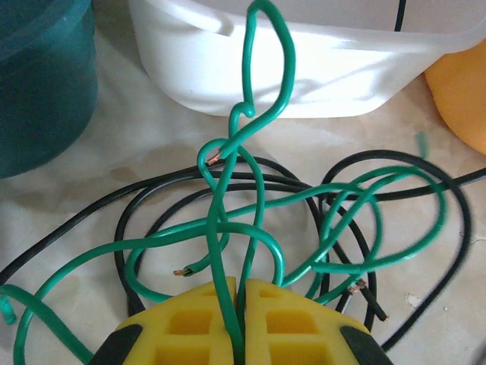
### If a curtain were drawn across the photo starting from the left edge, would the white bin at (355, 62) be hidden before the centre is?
No

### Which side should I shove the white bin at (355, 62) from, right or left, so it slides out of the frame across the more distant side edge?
Right

